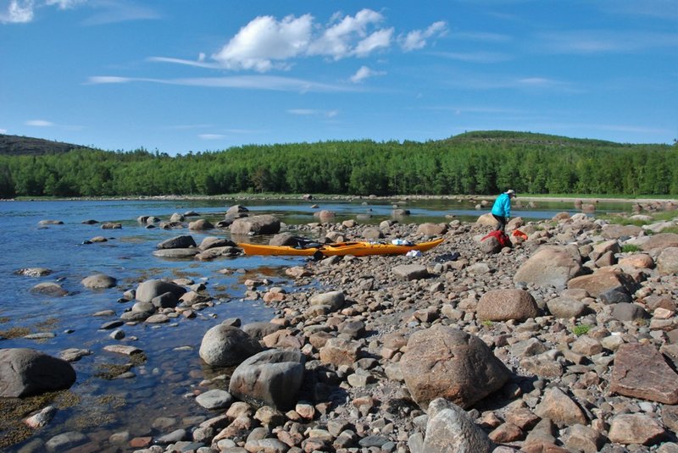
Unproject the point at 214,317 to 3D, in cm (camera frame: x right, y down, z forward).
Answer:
(-316, 231, 1320)

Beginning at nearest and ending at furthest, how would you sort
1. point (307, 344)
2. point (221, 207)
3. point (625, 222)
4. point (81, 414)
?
point (81, 414) → point (307, 344) → point (625, 222) → point (221, 207)

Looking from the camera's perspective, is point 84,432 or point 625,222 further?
point 625,222

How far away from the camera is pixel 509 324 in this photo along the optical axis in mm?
9656

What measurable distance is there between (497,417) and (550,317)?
363cm

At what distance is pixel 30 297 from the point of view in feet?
52.4

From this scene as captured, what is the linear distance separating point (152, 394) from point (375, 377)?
366cm

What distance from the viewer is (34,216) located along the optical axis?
62.3m

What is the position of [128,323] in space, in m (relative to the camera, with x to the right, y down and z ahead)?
(-5.17, 2.37, 12.73)

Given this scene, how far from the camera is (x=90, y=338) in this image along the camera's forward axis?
457 inches

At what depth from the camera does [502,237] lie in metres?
20.0

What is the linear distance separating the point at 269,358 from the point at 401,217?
4355cm

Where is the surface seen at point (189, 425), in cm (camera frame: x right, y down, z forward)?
(-213, 283, 738)

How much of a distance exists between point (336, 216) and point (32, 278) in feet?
117

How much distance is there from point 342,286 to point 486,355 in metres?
9.23

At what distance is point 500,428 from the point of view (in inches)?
243

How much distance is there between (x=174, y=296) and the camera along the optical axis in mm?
14875

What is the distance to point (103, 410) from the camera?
7973mm

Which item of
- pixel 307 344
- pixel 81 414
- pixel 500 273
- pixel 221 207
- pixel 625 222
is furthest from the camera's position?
pixel 221 207

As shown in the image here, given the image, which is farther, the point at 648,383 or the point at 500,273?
the point at 500,273

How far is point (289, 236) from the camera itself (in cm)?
2738

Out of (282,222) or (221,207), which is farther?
(221,207)

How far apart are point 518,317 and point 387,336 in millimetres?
2484
